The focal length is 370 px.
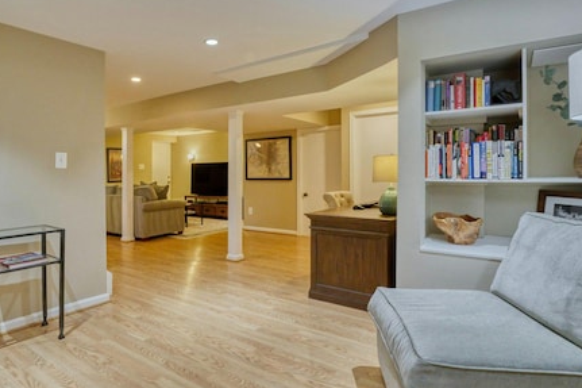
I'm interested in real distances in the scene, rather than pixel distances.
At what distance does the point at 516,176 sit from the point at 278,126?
14.1 ft

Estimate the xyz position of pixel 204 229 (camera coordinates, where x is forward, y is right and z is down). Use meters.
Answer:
(7.15, -1.73, 0.68)

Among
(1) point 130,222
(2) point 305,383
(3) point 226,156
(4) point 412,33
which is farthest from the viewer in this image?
(3) point 226,156

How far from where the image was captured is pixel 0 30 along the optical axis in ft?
7.56

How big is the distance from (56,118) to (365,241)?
2.68 metres

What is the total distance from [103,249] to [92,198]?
46cm

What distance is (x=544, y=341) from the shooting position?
1487 millimetres

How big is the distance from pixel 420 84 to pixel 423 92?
66mm

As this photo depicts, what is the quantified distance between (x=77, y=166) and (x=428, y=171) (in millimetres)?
2689

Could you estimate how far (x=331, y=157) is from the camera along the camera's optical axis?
6.40 meters

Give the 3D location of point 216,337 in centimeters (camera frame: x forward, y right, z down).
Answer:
(255, -52, 98)

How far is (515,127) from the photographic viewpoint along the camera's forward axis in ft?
8.87

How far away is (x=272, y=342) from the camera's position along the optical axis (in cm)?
252

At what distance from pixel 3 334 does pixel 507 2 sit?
3933mm

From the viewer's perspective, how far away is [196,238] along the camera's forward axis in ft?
20.1

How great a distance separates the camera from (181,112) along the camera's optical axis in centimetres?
487

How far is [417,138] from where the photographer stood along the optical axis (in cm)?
259

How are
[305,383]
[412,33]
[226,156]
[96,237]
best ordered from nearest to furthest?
[305,383], [412,33], [96,237], [226,156]

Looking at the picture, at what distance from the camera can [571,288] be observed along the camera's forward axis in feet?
5.08

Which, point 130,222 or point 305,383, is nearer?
point 305,383

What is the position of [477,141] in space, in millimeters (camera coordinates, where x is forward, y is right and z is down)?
(2554, 1202, -356)

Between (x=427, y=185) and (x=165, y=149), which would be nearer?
(x=427, y=185)

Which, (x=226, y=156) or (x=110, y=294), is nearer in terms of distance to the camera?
(x=110, y=294)
